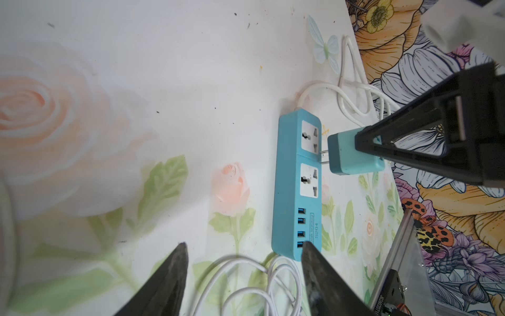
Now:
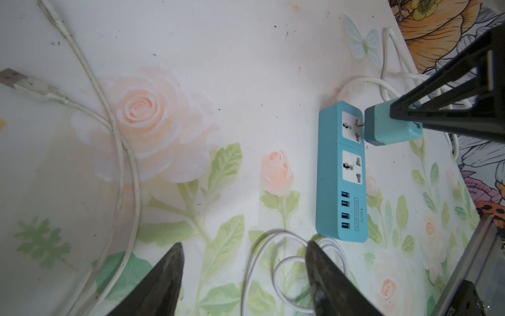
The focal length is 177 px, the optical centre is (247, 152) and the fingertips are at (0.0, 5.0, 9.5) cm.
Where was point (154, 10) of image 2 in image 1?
out of view
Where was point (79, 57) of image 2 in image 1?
out of view
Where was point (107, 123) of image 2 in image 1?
out of view
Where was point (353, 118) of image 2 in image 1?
[312, 127]
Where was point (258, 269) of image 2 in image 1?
[204, 308]
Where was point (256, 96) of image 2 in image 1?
[208, 97]
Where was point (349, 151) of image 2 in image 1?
[307, 163]
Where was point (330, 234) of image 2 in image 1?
[286, 254]
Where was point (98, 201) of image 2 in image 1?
out of view
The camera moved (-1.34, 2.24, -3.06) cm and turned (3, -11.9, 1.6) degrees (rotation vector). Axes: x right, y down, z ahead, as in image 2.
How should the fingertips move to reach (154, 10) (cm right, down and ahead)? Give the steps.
Match in image 1: out of view, so can't triangulate
Depth by eye ≈ 18.8 cm
Right of the camera ≈ -9.9 cm
Down from the camera ≈ -14.1 cm
From the fingertips = (right, down, depth) - fingertips = (-9.9, -14.1, 18.8) - (0.0, 5.0, 9.5) = (-9.9, -19.1, 9.3) cm
Would the fingertips close on that exact spot? no
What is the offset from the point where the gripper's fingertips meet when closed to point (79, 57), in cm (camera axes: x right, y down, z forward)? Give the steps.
Match in image 1: out of view, so can't triangulate
Depth by eye ≈ 15.2 cm
Right of the camera ≈ -14.4 cm
Down from the camera ≈ -7.6 cm
From the fingertips = (right, down, depth) - fingertips = (-14.4, -7.6, 15.2) - (0.0, 5.0, 9.5) = (-14.4, -12.6, 5.7) cm
Would the fingertips close on that exact spot? no
